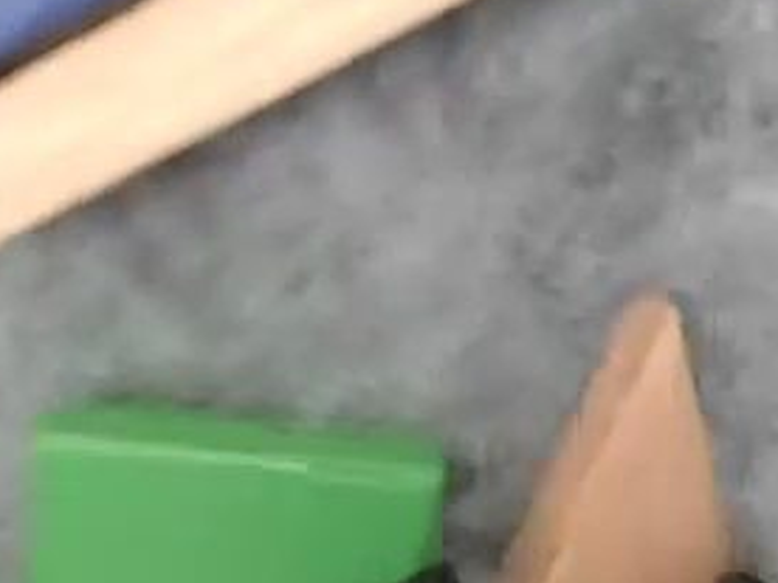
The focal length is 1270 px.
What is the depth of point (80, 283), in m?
0.115
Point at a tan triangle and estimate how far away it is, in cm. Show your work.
Pixel: (618, 513)
Opposite edges: (544, 470), (729, 529)
Size in pixels = sqrt((729 - 544)^2 + (529 - 470)^2) = 194 px
Actual size: about 2.0 cm
Depth = focal length * actual size / size in pixels = 1270 * 2.0 / 194 = 13.1 cm
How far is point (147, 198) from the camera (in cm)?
11.2
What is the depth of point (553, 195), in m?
0.114
